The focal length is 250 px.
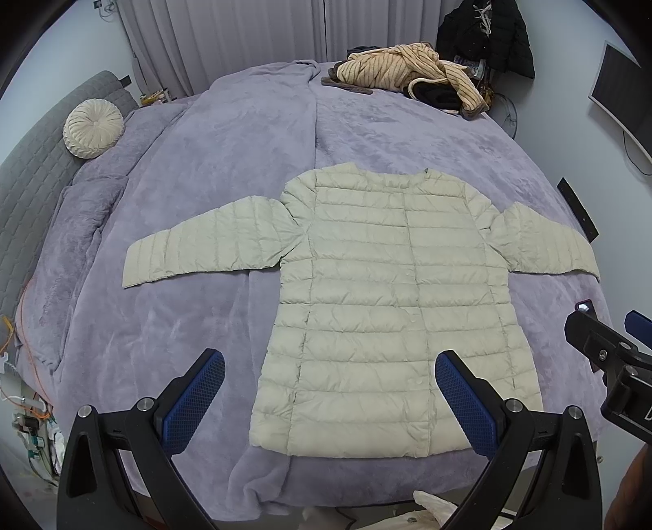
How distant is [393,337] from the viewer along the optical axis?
1.157ft

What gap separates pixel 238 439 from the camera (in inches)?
12.15

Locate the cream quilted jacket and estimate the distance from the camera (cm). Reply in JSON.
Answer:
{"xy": [388, 286], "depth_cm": 40.0}

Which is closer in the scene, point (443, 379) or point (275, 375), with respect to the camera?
point (443, 379)

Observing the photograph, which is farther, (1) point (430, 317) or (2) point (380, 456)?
(1) point (430, 317)

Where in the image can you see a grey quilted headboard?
(37,172)

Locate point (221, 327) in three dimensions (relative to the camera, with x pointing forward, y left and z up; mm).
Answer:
(398, 179, -82)

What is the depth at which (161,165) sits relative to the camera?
0.641m

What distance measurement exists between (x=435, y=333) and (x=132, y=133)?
151.0cm

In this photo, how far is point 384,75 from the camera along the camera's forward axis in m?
0.765

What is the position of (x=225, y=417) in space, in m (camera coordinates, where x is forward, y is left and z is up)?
(0.325, 0.157, -0.211)

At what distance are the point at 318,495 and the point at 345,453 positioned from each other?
0.320ft

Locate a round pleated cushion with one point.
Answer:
(94,129)

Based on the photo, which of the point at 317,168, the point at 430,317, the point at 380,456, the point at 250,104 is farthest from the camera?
the point at 250,104

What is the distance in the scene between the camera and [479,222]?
0.469 metres

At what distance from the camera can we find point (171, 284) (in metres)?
0.439

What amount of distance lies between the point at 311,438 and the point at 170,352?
0.286 metres

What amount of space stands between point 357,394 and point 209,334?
0.853ft

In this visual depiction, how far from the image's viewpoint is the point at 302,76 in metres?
0.914

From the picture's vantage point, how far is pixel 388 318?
0.368m
